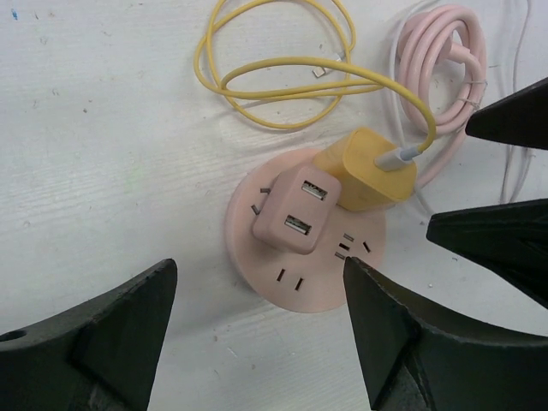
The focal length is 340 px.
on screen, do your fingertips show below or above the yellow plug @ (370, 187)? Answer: Below.
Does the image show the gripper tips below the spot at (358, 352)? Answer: No.
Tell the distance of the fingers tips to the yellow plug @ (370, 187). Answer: Approximately 6.4cm.
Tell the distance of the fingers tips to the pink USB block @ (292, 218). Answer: Approximately 2.5cm.
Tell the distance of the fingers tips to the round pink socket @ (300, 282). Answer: Approximately 5.7cm.
